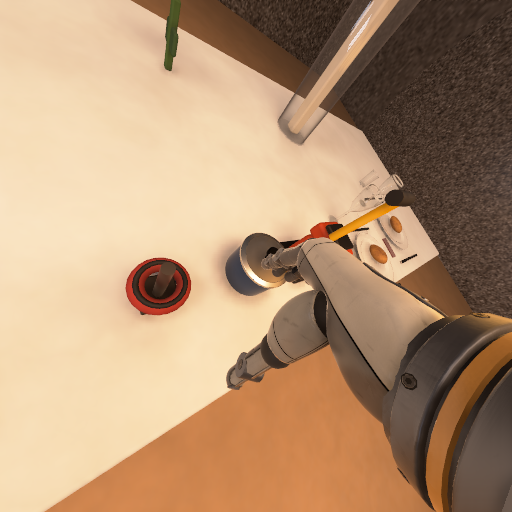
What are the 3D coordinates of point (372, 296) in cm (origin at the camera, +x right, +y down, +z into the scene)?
(4.6, 1.6, 7.3)

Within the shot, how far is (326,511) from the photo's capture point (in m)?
1.046

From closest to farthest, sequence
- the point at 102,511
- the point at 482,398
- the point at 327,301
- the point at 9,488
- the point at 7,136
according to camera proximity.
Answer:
the point at 482,398, the point at 327,301, the point at 9,488, the point at 7,136, the point at 102,511

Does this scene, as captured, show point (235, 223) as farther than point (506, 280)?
No

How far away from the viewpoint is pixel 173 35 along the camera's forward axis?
0.577m

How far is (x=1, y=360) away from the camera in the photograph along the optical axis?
0.821ft

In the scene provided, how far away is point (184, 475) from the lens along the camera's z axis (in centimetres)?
81.7

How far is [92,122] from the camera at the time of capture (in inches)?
17.69

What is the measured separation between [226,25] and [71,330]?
492.6cm

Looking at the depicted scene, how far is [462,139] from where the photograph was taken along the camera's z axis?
3722mm

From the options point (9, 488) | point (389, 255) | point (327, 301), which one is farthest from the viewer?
point (389, 255)

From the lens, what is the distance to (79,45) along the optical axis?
51.9 cm

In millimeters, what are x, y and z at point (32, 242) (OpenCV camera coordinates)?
(-373, -23, 312)

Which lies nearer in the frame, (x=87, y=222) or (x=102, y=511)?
(x=87, y=222)

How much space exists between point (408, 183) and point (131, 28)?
5668 millimetres

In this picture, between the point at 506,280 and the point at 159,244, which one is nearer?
the point at 159,244

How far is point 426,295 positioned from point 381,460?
2599 mm

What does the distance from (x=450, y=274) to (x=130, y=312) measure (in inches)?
232.53

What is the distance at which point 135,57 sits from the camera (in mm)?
616

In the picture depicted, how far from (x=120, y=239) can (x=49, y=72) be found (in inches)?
18.07

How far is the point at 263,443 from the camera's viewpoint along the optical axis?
101.9cm

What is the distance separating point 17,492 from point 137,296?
24.7 centimetres

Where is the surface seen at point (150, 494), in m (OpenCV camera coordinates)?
(-0.422, 0.954, 0.747)
